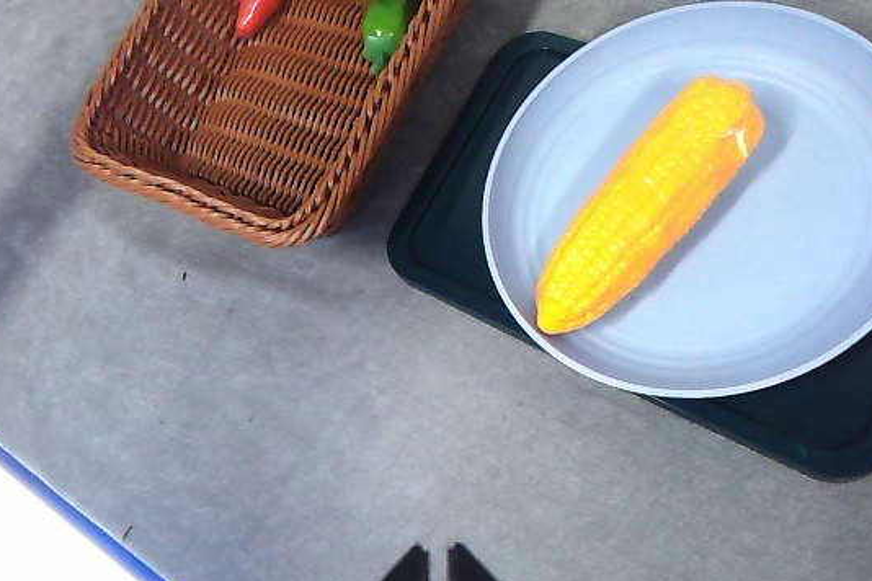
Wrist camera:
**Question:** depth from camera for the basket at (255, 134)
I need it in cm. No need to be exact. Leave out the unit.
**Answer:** 46

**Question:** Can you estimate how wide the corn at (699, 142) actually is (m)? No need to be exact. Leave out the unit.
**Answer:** 0.04

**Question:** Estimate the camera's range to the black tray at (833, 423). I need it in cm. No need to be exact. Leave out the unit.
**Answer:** 32

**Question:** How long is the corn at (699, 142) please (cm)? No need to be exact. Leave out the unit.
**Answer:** 14

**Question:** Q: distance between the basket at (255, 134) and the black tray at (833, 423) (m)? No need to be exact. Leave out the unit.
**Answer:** 0.36

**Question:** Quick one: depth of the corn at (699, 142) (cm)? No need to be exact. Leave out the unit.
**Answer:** 32

